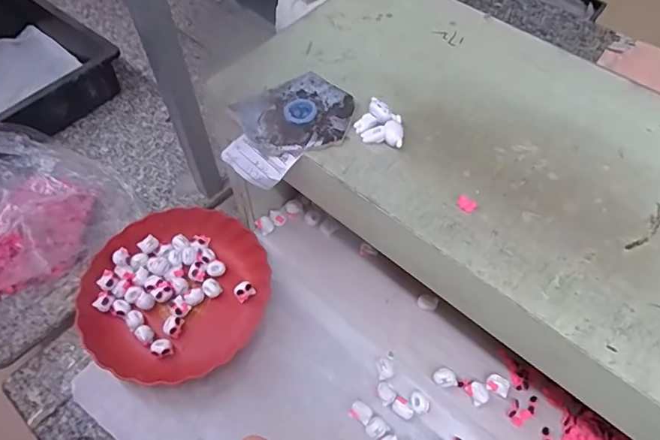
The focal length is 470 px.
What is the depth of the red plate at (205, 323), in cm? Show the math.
Endpoints: (76, 296), (269, 295)
Real size ≈ 26.3 cm
Apparent size = √((269 - 76)² + (296 - 295)²) = 193 px
Depth = focal length · real size / apparent size = 470 · 26.3 / 193 = 64.0 cm
